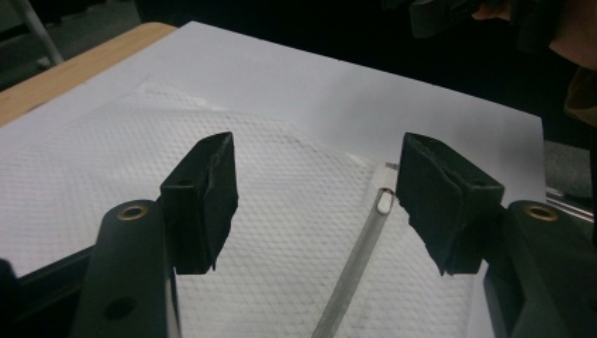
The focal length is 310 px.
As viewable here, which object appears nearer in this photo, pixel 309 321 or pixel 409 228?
pixel 309 321

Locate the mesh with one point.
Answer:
[282,211]

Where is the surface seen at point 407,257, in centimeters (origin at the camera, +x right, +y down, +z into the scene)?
(8.2, 6.6, 22.6)

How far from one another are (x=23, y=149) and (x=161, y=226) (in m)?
0.314

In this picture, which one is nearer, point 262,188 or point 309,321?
point 309,321

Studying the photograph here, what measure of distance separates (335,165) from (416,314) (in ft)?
0.447

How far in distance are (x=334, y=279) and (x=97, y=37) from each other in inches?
78.47

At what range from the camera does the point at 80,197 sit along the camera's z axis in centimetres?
24.9

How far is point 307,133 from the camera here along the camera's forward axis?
31.5cm

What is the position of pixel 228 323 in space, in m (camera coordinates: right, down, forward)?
(-0.043, 0.097, 0.191)

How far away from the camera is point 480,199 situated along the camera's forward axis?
0.240ft

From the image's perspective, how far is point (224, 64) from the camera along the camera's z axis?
400 millimetres

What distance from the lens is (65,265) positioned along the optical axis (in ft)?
0.209

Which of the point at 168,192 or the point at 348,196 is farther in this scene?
the point at 348,196

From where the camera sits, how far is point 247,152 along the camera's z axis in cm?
29.0

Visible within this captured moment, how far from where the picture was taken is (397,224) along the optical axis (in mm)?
244

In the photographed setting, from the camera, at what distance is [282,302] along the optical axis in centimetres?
20.0

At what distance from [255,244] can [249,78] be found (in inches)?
8.96
